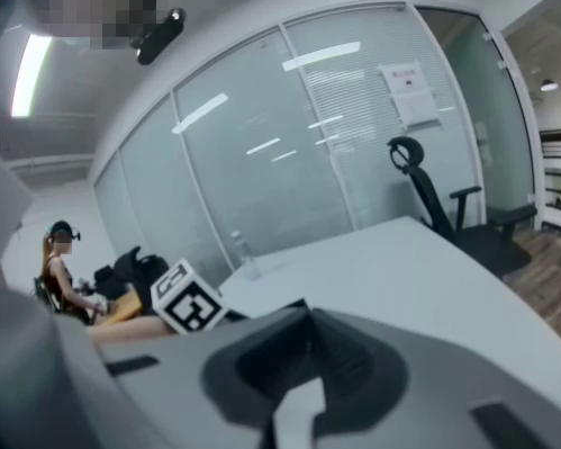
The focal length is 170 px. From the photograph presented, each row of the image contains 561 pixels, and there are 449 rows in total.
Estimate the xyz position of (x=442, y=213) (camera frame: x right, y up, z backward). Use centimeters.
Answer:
(66.6, 5.2, -51.1)

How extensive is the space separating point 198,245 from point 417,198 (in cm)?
186.4

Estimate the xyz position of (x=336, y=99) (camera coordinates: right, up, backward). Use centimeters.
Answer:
(34.2, 83.2, -93.0)

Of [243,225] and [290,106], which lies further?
[243,225]

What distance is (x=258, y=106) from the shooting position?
1.088 meters

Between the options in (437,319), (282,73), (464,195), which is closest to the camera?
(437,319)

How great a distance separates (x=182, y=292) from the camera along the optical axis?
0.592 feet

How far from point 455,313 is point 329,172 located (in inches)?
39.80

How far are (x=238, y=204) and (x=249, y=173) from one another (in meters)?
0.247

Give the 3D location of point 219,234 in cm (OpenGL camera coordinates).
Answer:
(-52.3, -8.5, -144.3)

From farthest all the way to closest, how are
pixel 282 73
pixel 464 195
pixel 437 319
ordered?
1. pixel 282 73
2. pixel 464 195
3. pixel 437 319

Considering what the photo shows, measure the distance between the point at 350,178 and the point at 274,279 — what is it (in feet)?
2.627

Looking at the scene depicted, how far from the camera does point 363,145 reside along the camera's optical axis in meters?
0.957

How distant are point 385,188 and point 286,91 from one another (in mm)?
957

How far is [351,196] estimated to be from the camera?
1.059 m

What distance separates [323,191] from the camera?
110.6cm

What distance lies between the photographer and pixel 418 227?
565 mm

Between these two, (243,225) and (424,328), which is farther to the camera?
(243,225)

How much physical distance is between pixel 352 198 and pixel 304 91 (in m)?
0.811

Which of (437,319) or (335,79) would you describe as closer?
(437,319)

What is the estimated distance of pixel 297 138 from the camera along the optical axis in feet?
3.509

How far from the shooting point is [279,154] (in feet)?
3.711

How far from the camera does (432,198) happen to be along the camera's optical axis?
1.698 ft
